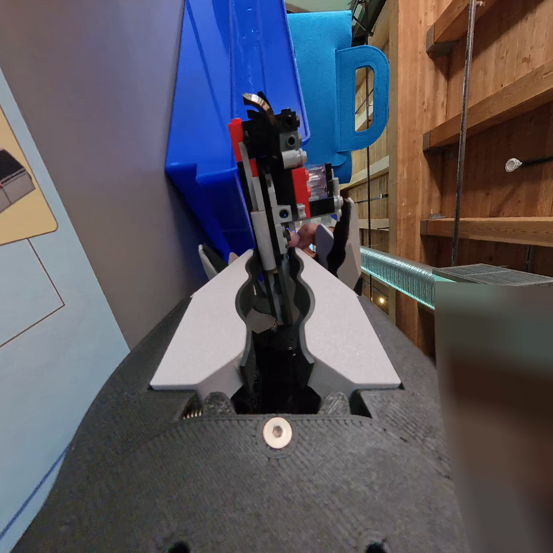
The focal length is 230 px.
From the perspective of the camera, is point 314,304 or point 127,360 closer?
point 127,360

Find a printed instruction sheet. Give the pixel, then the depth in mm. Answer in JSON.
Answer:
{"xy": [18, 194], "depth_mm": 68}

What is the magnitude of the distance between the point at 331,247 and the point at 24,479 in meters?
0.173

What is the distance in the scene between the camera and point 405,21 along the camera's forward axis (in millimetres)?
3082

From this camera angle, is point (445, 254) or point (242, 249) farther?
point (445, 254)

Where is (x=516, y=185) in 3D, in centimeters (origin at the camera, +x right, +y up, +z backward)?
(253.9, 95.7, -245.1)

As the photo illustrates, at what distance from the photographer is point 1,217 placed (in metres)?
0.063

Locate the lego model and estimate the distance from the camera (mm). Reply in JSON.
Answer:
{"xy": [276, 179], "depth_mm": 116}

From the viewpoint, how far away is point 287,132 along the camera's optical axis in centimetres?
10.4

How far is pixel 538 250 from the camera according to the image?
231.1 centimetres

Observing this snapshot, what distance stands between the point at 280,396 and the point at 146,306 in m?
0.133

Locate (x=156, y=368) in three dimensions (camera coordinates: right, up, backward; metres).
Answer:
(-0.035, -0.027, -0.068)

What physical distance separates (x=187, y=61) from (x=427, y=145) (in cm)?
422.5

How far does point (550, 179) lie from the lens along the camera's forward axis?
214.9cm

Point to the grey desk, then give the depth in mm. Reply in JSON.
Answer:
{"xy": [90, 90], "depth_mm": 102}

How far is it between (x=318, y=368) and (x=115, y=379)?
0.058m

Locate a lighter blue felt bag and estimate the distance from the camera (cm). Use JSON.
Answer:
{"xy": [329, 90], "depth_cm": 47.3}

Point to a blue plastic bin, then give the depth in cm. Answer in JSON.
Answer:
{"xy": [227, 90], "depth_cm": 18.3}

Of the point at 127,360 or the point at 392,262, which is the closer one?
the point at 127,360

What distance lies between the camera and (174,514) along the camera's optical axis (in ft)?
0.131

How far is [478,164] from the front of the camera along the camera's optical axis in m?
2.875

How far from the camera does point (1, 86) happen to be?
0.067 meters
